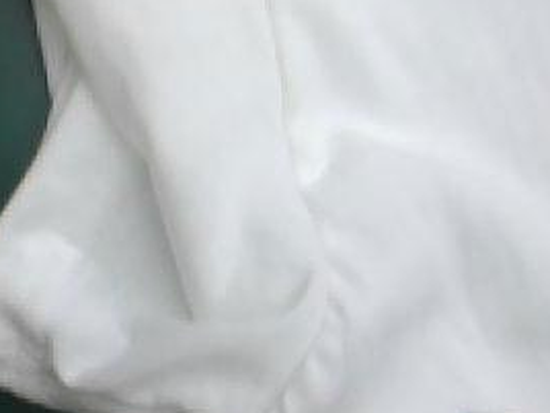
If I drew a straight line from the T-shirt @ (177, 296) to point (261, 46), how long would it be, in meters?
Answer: Estimated: 0.058 m.
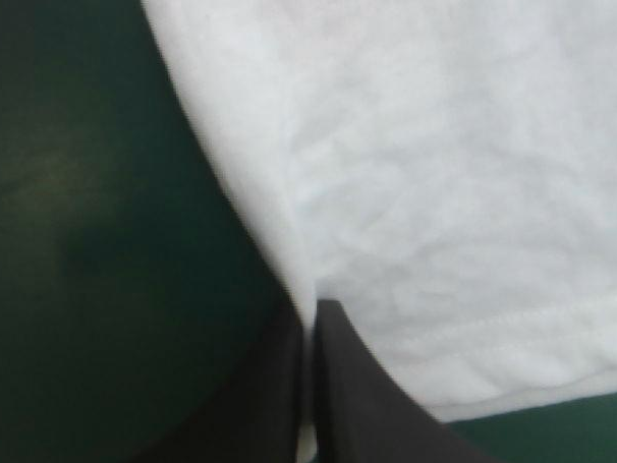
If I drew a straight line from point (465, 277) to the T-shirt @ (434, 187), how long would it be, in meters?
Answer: Estimated: 0.023 m.
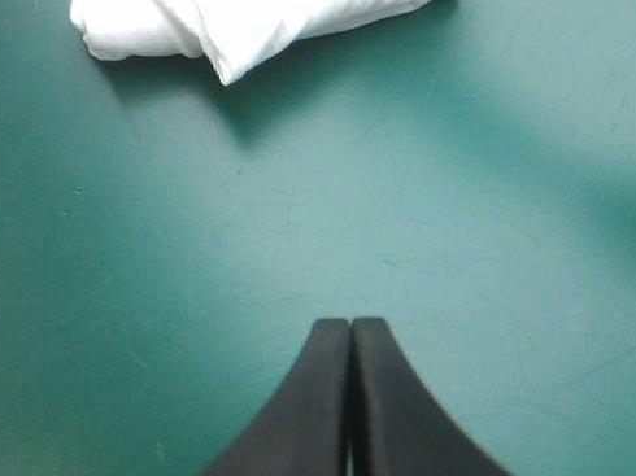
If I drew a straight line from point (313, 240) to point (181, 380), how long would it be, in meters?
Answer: Estimated: 0.100 m.
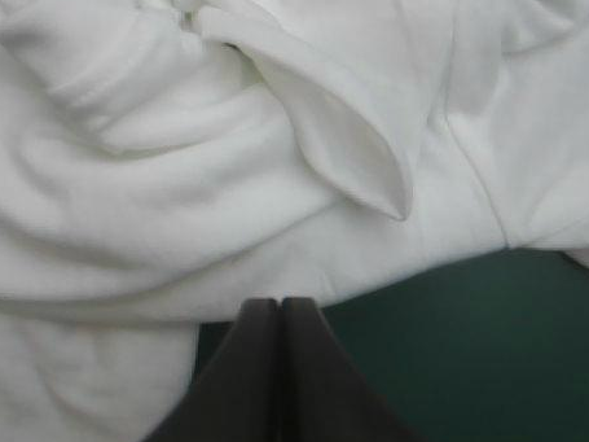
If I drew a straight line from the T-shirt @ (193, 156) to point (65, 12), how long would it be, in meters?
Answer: Estimated: 0.046 m.
